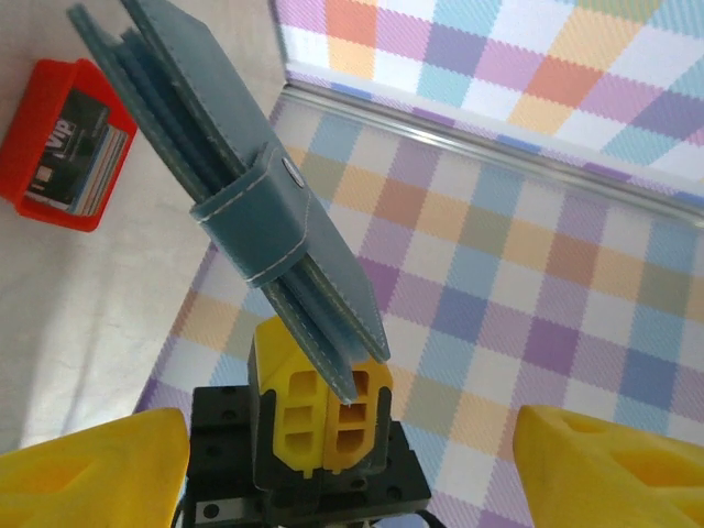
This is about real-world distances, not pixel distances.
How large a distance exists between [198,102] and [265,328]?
10.0cm

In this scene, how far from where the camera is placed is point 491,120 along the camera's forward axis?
32.12 inches

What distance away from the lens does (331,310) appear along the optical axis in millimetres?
105

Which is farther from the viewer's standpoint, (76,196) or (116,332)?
(116,332)

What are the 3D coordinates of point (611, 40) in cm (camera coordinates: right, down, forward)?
(35.7, -30.3, 57.5)

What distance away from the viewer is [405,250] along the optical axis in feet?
2.79

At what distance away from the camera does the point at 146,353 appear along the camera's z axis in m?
0.68

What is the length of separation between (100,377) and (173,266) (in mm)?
187

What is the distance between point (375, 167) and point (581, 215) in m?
0.42

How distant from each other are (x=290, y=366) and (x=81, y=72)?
324mm

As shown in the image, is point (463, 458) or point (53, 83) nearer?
point (53, 83)

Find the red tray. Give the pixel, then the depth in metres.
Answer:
[55,215], 0.363 metres

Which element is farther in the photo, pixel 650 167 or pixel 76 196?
pixel 650 167

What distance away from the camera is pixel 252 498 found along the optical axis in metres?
0.17

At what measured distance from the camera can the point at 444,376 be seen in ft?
2.59

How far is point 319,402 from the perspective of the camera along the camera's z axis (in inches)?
6.12

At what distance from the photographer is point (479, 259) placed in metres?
0.84

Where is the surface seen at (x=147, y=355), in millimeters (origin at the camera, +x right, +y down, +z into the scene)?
(-317, 145, 688)
